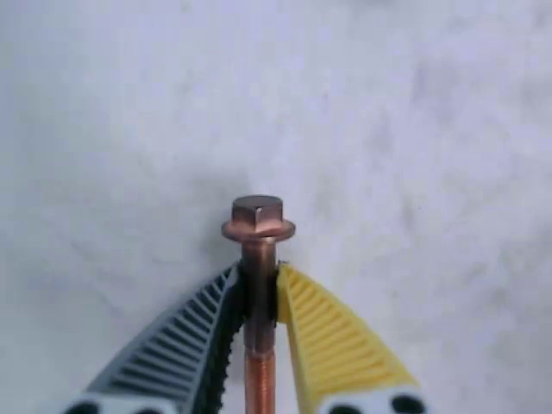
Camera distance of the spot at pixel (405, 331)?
Its depth is about 128 mm.
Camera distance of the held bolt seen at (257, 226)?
Its depth is about 105 mm.
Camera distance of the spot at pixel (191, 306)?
Its depth is about 105 mm.
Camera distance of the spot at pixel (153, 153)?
Its depth is about 122 mm.
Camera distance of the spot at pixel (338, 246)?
Its depth is about 124 mm.
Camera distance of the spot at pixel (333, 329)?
Its depth is about 96 mm.
